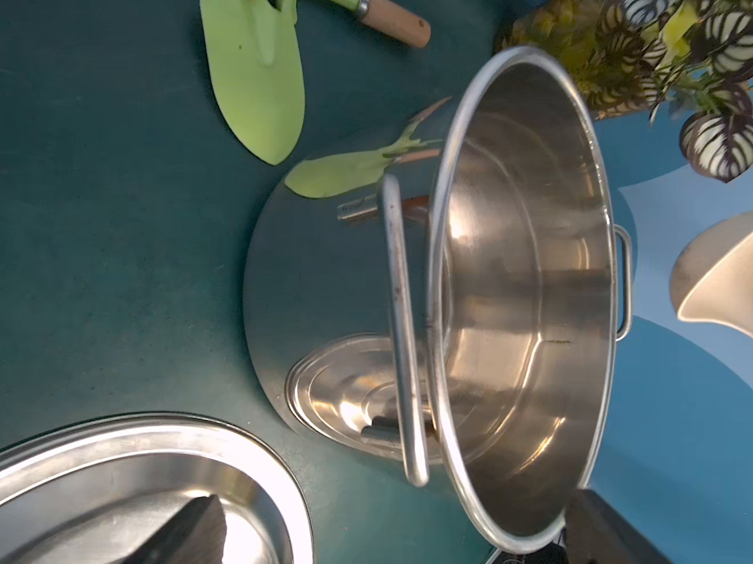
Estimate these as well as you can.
teleop check: sideways distance from claw to the pot at x=469, y=247? Answer: Right by 2.6 inches.
Give me the range from the camera to the pot at x=469, y=247. Answer: About 14.1 inches.
Which way to the spoon from the tool tip, left or right? Answer: Right.
Forward gap along the gripper's pointing direction between gripper tips and the spoon? Answer: About 6.7 inches.
